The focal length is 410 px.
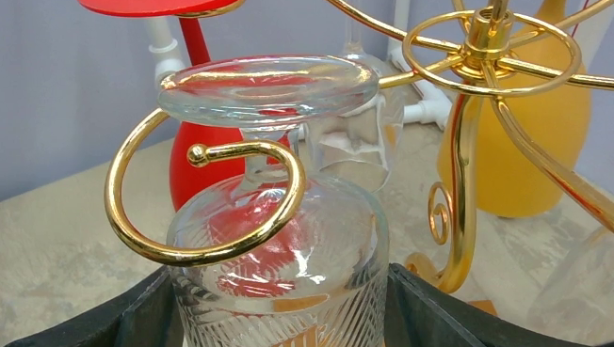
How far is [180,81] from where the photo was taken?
0.344 ft

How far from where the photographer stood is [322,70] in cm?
10.7

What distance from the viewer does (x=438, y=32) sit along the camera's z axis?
66.7 cm

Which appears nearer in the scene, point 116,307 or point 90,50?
point 116,307

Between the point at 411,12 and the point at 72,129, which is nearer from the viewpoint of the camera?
the point at 72,129

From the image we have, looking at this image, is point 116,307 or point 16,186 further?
point 16,186

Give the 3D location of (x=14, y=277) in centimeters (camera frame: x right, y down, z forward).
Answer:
(-34.0, 12.1, 45.5)

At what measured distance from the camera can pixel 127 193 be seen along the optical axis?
1.786ft

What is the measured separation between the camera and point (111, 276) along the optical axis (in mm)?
451

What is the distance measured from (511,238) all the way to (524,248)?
0.055 feet

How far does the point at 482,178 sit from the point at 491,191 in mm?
12

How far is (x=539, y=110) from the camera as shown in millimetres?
233

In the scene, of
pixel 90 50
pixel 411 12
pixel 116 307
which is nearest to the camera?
pixel 116 307

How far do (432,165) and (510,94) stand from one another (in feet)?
1.463

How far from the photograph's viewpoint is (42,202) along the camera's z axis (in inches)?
21.24

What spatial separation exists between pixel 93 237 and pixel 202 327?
45.7 centimetres

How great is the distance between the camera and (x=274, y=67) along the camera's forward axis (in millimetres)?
111

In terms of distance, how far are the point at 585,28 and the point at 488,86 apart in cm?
26.8

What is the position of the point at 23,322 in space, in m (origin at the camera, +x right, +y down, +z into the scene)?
(-0.302, 0.158, 0.414)

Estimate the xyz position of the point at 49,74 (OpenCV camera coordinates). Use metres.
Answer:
(-0.332, -0.127, 0.513)

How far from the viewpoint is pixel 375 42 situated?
74.4 cm

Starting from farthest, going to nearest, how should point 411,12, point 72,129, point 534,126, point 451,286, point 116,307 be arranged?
point 411,12
point 72,129
point 534,126
point 451,286
point 116,307
